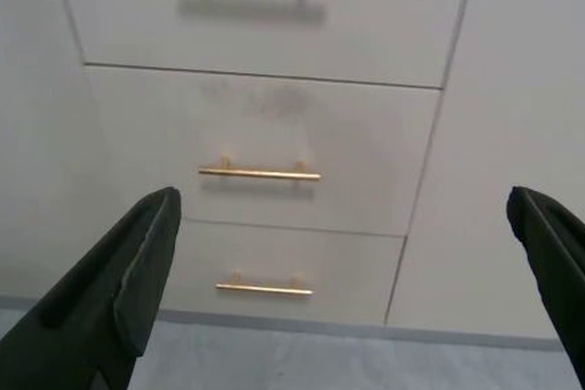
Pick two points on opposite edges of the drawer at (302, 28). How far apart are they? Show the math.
Real span ~ 38.1 cm
Edge pixels: (78, 28), (453, 28)
Span in the image = 453 - 78 = 375 px
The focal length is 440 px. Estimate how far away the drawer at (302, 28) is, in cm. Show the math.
Depth = focal length * real span / span in the image = 440 * 38.1 / 375 = 44.7 cm
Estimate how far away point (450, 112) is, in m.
0.489
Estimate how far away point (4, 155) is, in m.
0.552
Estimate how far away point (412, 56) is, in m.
0.451
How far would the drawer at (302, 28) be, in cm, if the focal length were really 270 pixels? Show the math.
Depth = focal length * real span / span in the image = 270 * 38.1 / 375 = 27.4 cm
